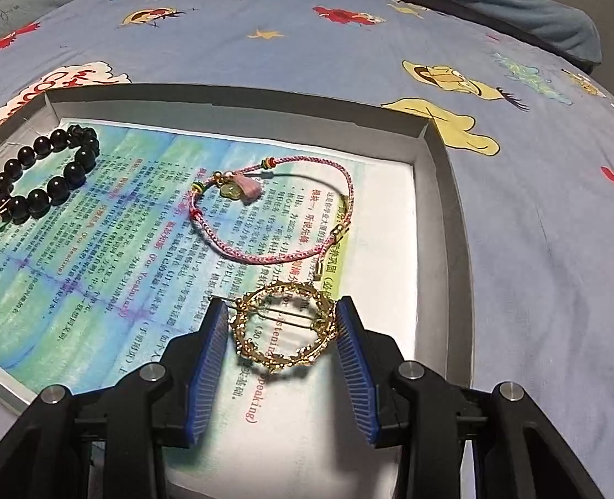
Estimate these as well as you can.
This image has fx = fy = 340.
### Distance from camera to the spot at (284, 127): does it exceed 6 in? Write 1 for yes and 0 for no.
1

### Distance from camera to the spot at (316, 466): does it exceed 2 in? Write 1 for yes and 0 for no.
1

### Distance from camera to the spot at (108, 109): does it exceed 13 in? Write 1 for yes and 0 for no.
0

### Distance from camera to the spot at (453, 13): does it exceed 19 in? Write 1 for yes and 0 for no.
1

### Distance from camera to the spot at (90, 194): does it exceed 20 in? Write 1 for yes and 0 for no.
0

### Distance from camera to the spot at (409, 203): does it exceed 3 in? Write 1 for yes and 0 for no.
1

